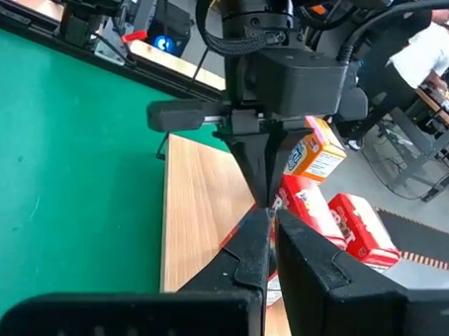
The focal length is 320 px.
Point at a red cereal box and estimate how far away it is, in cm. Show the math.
Location: (371, 247)
Opposite edges: (340, 193), (383, 270)
Span in pixels = √((383 − 340)² + (270 − 193)²) = 88 px
Actual span ≈ 8.0 cm
Distance = focal length × actual span / span in pixels = 320 × 8.0 / 88 = 29.1 cm
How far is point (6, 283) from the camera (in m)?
0.264
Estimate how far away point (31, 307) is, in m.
0.034
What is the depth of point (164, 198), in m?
0.370
